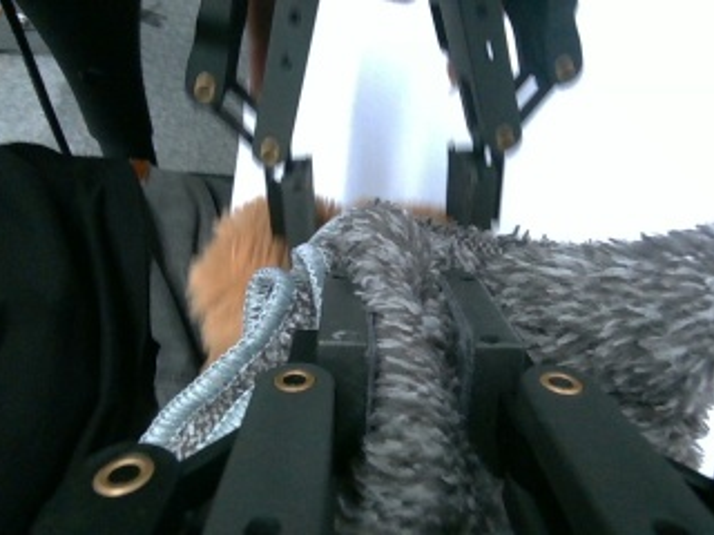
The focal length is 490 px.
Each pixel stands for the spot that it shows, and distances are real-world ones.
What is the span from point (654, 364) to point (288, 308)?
75 millimetres

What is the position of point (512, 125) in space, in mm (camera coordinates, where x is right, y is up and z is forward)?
(43, 39, 135)

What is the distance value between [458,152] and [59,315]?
251 millimetres

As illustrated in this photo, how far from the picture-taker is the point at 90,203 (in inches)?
13.29

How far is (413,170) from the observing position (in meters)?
0.278

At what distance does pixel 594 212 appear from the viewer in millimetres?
272

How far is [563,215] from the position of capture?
27.1 centimetres

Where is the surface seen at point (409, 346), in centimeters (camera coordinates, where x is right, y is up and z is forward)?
(0.9, -1.4, 8.5)

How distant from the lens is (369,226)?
116mm

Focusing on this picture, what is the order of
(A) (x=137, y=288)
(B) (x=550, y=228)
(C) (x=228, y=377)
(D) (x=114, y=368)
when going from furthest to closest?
(A) (x=137, y=288) → (D) (x=114, y=368) → (B) (x=550, y=228) → (C) (x=228, y=377)

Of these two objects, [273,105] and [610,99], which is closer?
[273,105]

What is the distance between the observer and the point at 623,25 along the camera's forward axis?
1.058 feet

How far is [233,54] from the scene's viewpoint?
12.6 centimetres

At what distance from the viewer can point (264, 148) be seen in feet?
0.435

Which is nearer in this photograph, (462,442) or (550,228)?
(462,442)

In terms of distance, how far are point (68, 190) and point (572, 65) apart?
33.4 centimetres

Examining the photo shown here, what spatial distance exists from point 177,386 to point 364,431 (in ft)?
0.911

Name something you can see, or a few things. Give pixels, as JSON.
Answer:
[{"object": "orange-brown plush", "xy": [228, 268]}]
